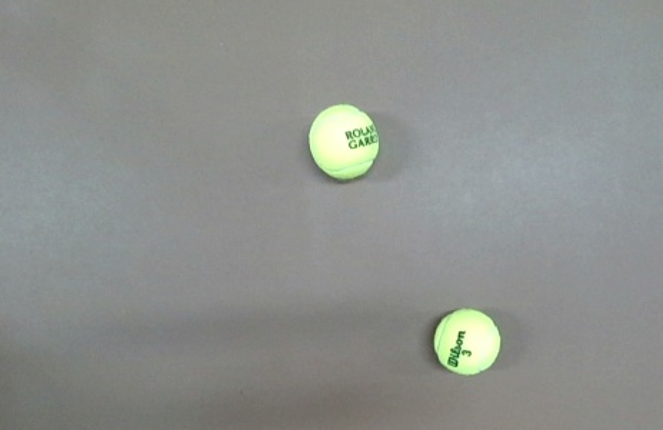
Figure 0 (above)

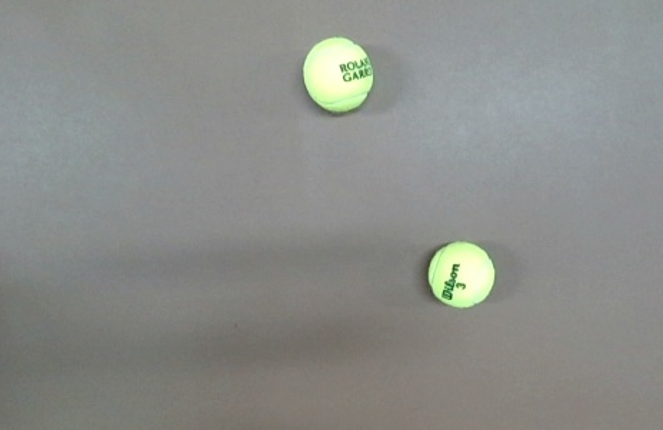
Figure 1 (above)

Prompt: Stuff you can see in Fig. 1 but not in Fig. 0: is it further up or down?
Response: Down.

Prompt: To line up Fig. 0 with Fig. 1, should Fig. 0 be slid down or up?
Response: Up.

